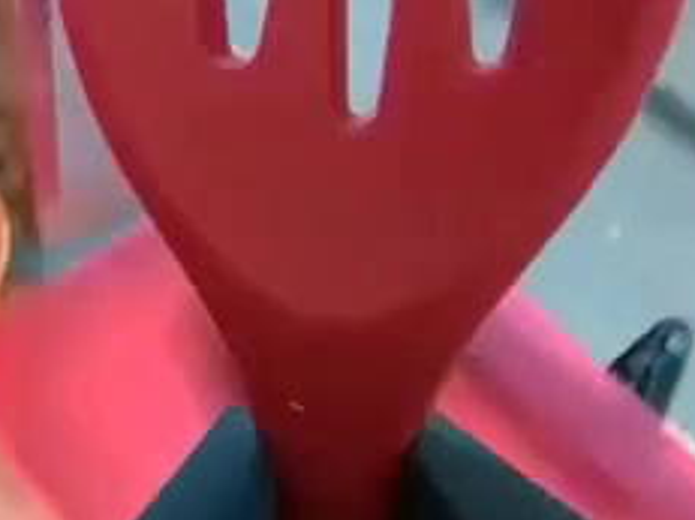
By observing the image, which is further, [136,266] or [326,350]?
[136,266]

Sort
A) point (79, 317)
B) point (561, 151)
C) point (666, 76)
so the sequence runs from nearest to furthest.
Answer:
point (561, 151) < point (79, 317) < point (666, 76)

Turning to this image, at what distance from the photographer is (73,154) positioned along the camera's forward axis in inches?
14.39

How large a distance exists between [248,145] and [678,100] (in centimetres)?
181.0

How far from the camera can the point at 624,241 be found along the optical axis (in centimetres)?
158.7

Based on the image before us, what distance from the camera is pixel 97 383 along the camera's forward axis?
0.392 meters

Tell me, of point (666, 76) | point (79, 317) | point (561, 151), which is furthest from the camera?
point (666, 76)

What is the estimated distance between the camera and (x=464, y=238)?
8.6 centimetres

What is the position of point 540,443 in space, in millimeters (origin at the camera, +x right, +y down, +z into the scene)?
(78, 76, 412)

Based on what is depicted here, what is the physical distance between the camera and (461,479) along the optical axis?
0.087 m

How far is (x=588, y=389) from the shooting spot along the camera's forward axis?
0.392 metres

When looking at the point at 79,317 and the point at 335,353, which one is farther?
the point at 79,317

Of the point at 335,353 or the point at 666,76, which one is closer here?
the point at 335,353

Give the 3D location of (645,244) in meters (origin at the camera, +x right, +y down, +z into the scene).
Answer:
(0.462, -0.022, 1.592)

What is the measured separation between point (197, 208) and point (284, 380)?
0.018 metres

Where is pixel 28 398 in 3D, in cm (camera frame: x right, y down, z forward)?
(-12.7, 5.5, 37.7)

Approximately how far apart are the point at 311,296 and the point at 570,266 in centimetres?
149.0

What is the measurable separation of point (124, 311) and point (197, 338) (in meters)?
0.036

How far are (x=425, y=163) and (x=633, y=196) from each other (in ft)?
5.319

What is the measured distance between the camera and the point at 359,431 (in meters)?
0.092

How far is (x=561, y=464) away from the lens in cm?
40.9

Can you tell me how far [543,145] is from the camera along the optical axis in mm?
85

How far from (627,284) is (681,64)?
507 millimetres
